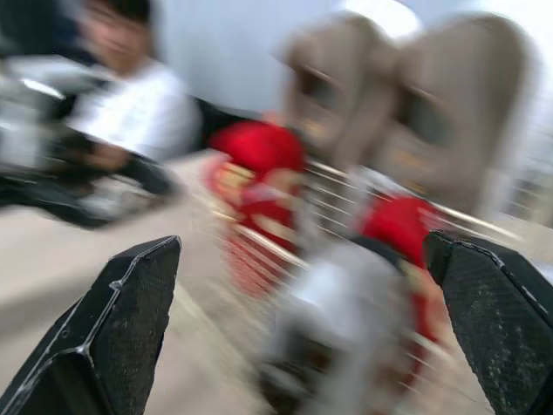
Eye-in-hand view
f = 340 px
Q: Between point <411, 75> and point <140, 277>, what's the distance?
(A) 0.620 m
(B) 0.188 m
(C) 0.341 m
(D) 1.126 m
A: B
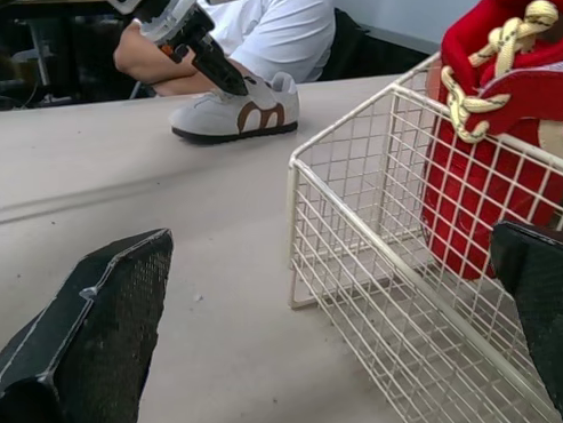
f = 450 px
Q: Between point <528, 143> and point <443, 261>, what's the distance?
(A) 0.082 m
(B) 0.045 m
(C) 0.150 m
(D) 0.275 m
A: A
